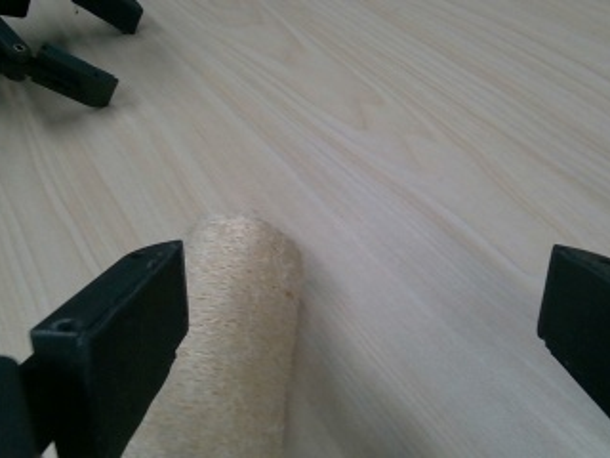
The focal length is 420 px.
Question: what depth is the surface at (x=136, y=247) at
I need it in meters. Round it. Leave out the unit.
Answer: 0.20

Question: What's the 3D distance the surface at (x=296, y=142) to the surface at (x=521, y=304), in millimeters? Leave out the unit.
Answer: 137

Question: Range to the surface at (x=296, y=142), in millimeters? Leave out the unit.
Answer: 228

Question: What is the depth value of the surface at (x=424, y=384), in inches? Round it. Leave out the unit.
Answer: 6

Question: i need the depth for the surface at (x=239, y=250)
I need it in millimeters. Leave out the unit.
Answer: 138

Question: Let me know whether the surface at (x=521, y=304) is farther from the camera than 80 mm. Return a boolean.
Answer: true

